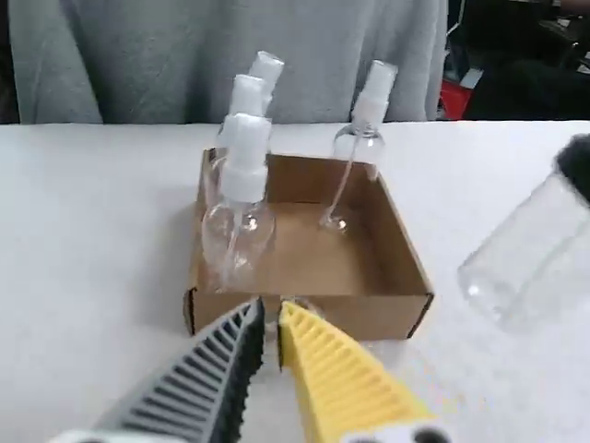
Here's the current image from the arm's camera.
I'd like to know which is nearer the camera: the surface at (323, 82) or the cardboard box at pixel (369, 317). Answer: the cardboard box at pixel (369, 317)
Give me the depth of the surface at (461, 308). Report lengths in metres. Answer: roughly 0.331 metres
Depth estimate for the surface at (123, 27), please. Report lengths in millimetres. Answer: roughly 455 millimetres
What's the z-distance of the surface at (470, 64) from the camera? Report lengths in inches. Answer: roughly 70.5 inches
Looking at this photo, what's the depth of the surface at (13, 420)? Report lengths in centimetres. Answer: roughly 24.0 centimetres
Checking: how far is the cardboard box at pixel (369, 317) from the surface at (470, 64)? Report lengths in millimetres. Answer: roughly 1815 millimetres
